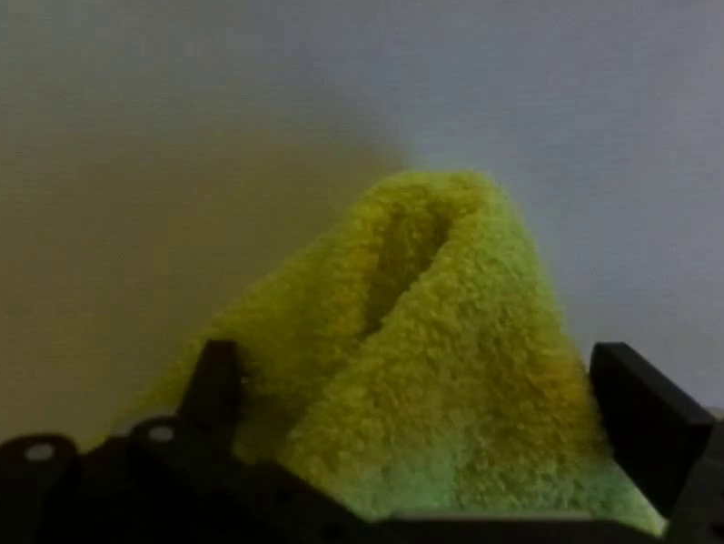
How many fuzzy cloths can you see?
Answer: Just one
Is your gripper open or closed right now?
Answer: It is open, with its jaws spread apart.
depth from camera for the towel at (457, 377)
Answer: 5.7 inches
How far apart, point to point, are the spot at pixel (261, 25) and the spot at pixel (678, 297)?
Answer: 5.4 inches
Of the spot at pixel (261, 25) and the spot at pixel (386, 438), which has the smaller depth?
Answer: the spot at pixel (386, 438)
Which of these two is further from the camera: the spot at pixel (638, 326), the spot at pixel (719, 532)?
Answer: the spot at pixel (638, 326)
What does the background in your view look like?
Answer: A plain, greyish surface
